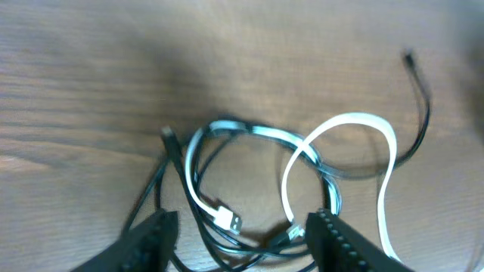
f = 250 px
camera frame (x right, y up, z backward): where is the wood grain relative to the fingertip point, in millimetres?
(-110, 94, -123)
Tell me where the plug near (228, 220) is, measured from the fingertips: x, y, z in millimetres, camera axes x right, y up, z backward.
(-13, -38, -114)
